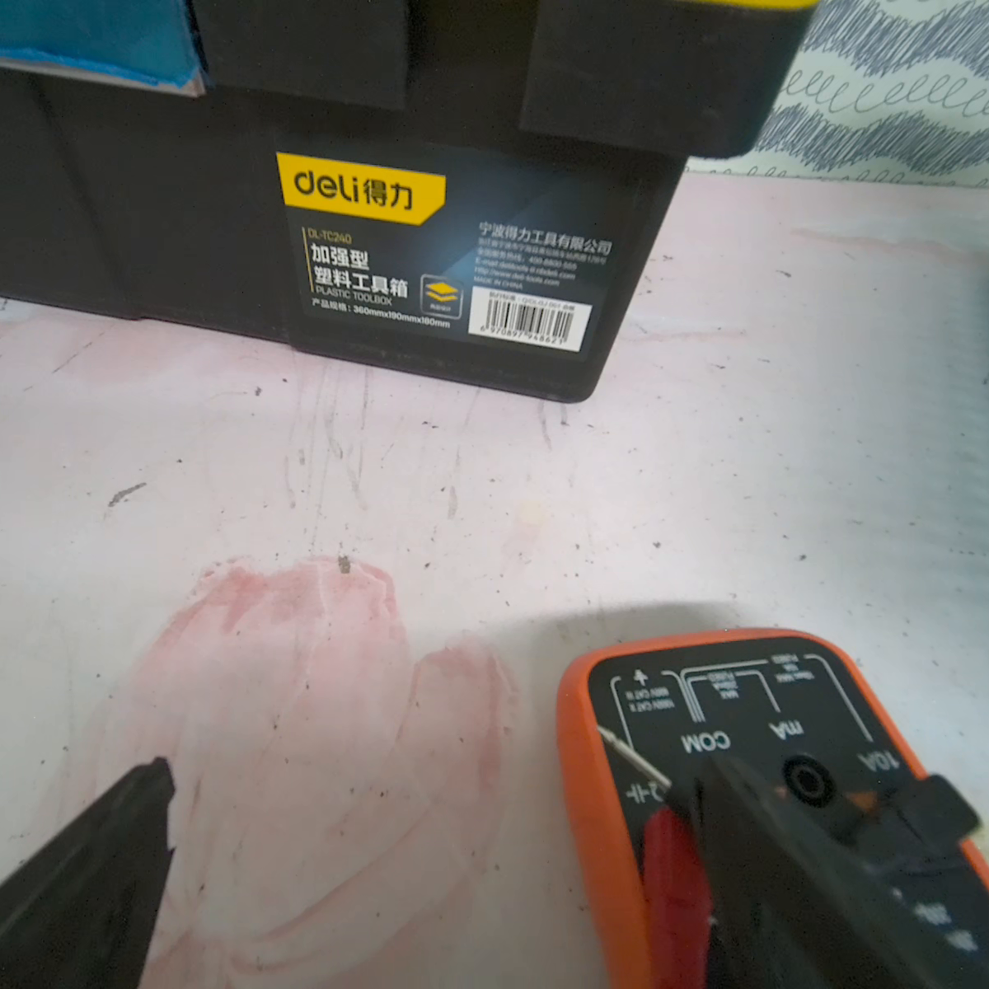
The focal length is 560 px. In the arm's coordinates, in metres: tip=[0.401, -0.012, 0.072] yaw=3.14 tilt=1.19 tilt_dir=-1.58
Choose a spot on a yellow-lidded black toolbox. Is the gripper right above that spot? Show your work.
Yellow-lidded black toolbox: pixel (171, 171)
Spot straight below the gripper: (432, 858)
Error right in the picture ≈ -0.088 m
Error up in the picture ≈ 0.169 m
Picture right, in the arm's axes = (cos(yaw), sin(yaw)) = (cos(3.14), sin(3.14)) = (-1.000, 0.002)
Picture up, in the arm's axes = (-sin(yaw), cos(yaw)) = (-0.002, -1.000)
Move = error right · picture right + error up · picture up = -0.088 · (-1.000, 0.002) + 0.169 · (-0.002, -1.000) = (0.088, -0.169) m
New position = tip + move = (0.401, -0.012) + (0.088, -0.169) = (0.489, -0.181) m
Length of the move = √(0.088² + (-0.169)²) = 0.191 m
Lined up (within 0.02 m)? 0.191 ≥ 0.02, so no
